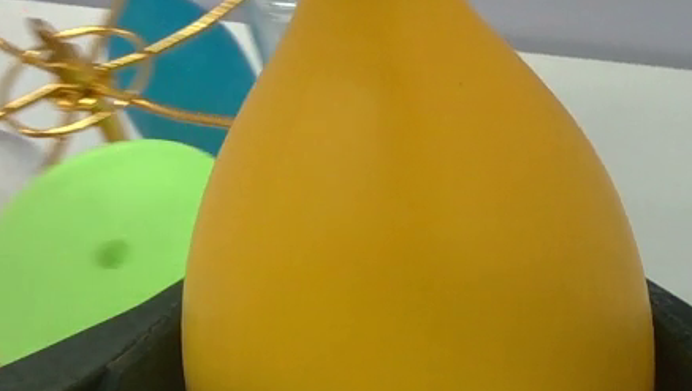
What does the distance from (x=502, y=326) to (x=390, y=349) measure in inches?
0.50

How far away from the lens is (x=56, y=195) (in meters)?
0.203

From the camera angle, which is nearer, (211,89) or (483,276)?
(483,276)

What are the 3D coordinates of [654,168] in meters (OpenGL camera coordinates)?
(0.269, 0.023, -0.569)

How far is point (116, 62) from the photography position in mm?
276

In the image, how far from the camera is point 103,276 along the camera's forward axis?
19.0 cm

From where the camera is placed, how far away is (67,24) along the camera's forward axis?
81.1 centimetres

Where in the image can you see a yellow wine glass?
(418, 285)

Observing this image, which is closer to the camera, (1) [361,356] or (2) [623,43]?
(1) [361,356]

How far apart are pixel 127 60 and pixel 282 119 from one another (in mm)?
215

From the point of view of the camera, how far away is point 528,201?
3.03 inches

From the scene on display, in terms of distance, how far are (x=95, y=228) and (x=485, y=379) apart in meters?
0.149

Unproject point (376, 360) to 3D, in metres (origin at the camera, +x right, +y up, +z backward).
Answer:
(0.004, -0.018, -0.076)

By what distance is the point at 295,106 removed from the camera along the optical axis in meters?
0.081

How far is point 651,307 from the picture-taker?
10.6 centimetres

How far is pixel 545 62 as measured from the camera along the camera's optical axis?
65.6cm

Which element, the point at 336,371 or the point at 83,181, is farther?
the point at 83,181
